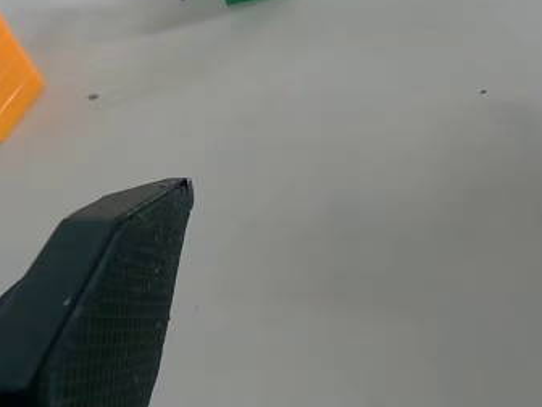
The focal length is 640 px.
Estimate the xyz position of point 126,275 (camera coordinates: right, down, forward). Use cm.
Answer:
(-1.7, 0.8, 7.8)

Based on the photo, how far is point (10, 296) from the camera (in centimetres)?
7.0

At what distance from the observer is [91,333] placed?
69 millimetres

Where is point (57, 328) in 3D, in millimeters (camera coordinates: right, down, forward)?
(-20, 12, 65)

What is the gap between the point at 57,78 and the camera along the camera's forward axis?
10.84 inches

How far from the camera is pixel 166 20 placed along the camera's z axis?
0.29m

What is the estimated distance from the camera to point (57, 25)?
30.4cm

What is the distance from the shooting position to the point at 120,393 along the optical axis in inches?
2.99

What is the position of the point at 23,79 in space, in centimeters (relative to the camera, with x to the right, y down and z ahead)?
(-9.7, -4.9, 26.3)

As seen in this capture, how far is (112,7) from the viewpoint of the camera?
0.30 m

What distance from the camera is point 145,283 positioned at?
0.277ft

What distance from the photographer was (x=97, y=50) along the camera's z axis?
28.2cm
